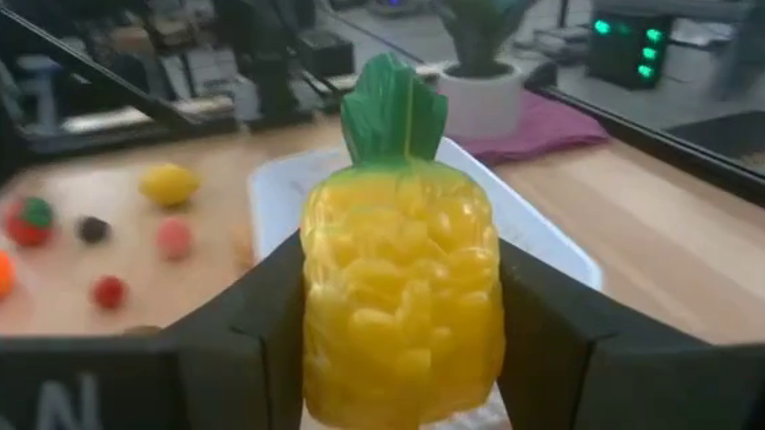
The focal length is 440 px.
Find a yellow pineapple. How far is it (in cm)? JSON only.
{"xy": [402, 298], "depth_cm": 8.0}
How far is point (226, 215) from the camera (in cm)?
44.1
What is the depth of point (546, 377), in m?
0.068
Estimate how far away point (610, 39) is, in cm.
316.1
